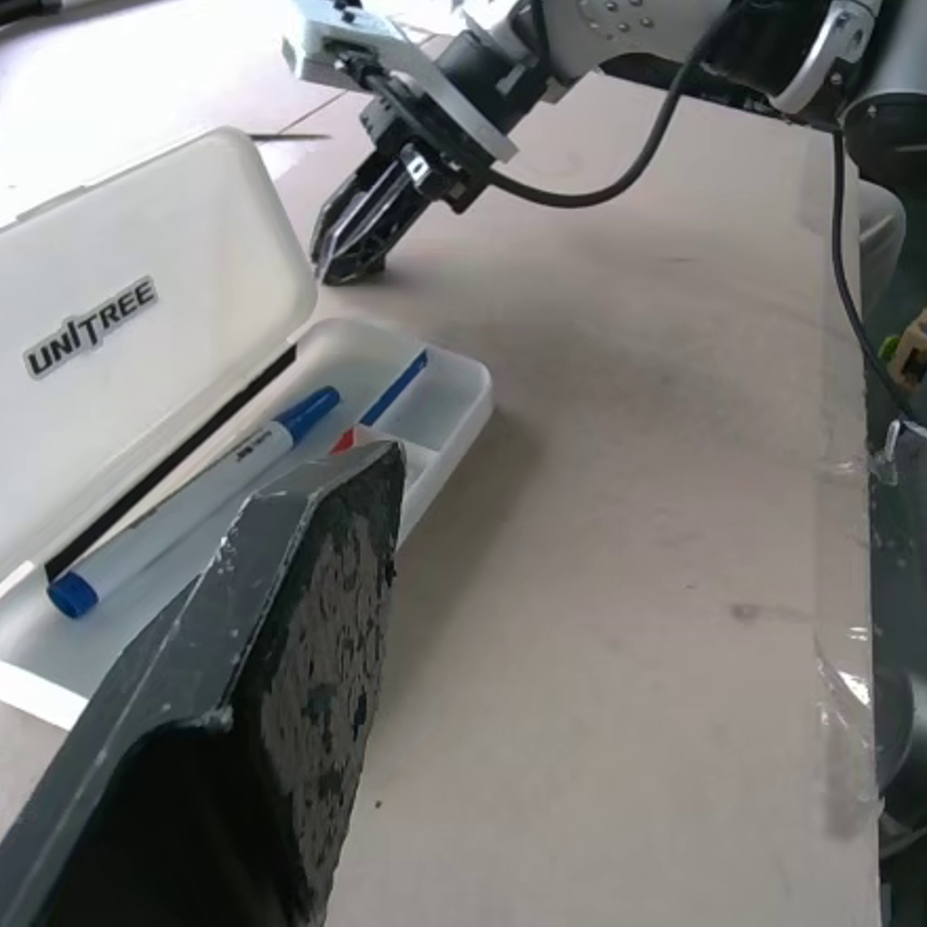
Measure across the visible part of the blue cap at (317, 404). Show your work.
Physical size ≈ 2.5 cm
Edges: (287, 429), (335, 390)
Size in pixels = sqrt((335 - 287)^2 + (429 - 390)^2) = 62 px
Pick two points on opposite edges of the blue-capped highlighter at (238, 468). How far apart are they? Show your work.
Physical size ≈ 12.2 cm
Edges: (58, 605), (336, 394)
Size in pixels = sqrt((336 - 58)^2 + (605 - 394)^2) = 349 px
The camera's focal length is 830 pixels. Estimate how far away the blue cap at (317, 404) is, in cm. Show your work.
Distance = focal length * physical size / size in pixels = 830 * 2.5 / 62 = 33.5 cm
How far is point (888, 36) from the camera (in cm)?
33.0
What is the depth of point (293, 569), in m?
0.068
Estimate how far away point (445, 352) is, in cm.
34.8
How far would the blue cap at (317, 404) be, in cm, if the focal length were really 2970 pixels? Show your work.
Distance = focal length * physical size / size in pixels = 2970 * 2.5 / 62 = 119.8 cm
